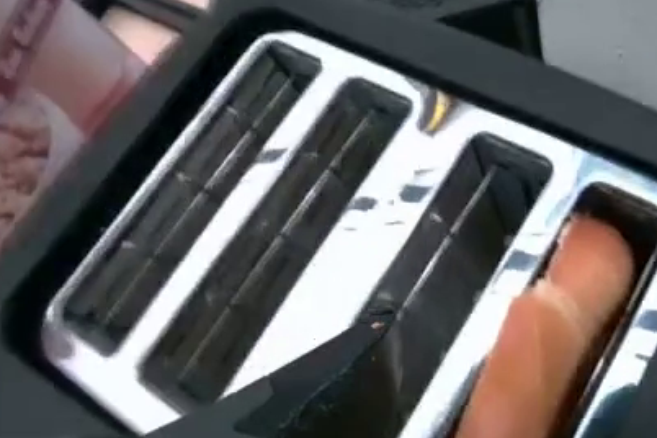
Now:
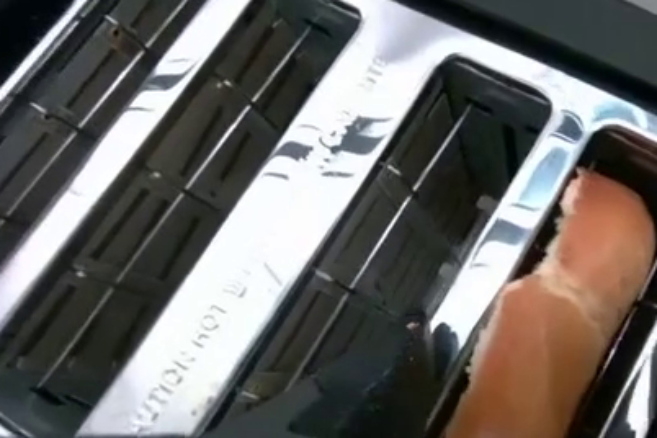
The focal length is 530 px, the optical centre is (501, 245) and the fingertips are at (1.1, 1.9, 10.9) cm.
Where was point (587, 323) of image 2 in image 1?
[569, 326]
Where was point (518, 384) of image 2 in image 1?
[517, 369]
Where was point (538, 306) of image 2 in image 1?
[533, 313]
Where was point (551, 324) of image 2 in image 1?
[542, 326]
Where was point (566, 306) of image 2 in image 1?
[554, 313]
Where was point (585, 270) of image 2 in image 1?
[570, 288]
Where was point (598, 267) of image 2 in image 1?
[580, 285]
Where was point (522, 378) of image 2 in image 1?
[520, 364]
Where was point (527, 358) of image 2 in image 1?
[523, 351]
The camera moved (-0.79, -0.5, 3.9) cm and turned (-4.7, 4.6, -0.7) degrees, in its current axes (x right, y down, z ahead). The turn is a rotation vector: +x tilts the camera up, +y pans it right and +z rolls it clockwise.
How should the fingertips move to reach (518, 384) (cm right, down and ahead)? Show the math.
In image 1: (517, 369)
Lens distortion: small
Corrected for the turn = (517, 369) rotated by (4.7, -4.6, 0.7) degrees = (473, 324)
Shift in y = 324 - 384 = -60 px
Pixels from centre = 324 - 245 = 79 px
Depth = (focal length · move down - pixels from centre · move ahead) / shift = (530 · (-0.5) - 79 · 3.9) / (-60) = (-265 - 308.1) / (-60) = -573.1 / (-60) = 9.6 cm
Right of the camera = (x - centre x) · depth / focal length = (518 - 501) · 9.6 / 530 = 0.3 cm
Down from the camera = (y - centre y) · depth / focal length = (384 - 245) · 9.6 / 530 = 2.5 cm
From the fingertips = (right, down, depth) - fingertips = (0.3, 2.5, 9.6) - (1.1, 1.9, 10.9) = (-0.8, 0.6, -1.3) cm
Would closing now pinch that exact spot? yes
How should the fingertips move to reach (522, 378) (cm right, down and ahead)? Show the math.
In image 1: (520, 364)
Lens distortion: small
Corrected for the turn = (520, 364) rotated by (4.7, -4.6, 0.7) degrees = (476, 319)
Shift in y = 319 - 378 = -59 px
Pixels from centre = 319 - 245 = 74 px
Depth = (focal length · move down - pixels from centre · move ahead) / shift = (530 · (-0.5) - 74 · 3.9) / (-59) = (-265 - 288.6) / (-59) = -553.6 / (-59) = 9.4 cm
Right of the camera = (x - centre x) · depth / focal length = (522 - 501) · 9.4 / 530 = 0.4 cm
Down from the camera = (y - centre y) · depth / focal length = (378 - 245) · 9.4 / 530 = 2.4 cm
From the fingertips = (right, down, depth) - fingertips = (0.4, 2.4, 9.4) - (1.1, 1.9, 10.9) = (-0.7, 0.5, -1.5) cm
Would closing now pinch that exact spot? yes
